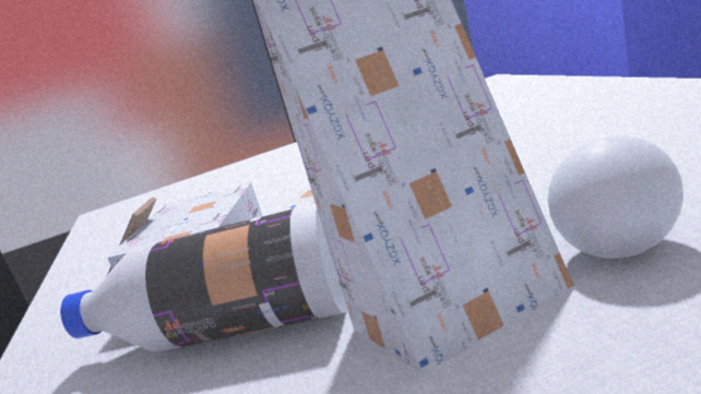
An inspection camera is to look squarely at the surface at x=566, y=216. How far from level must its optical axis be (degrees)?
1 deg.
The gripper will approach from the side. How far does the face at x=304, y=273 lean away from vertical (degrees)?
13 deg.
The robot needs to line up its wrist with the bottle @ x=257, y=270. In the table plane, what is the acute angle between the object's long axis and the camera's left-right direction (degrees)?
3 deg.
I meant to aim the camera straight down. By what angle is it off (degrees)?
74 deg.
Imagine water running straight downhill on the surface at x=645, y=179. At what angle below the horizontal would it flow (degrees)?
63 deg.
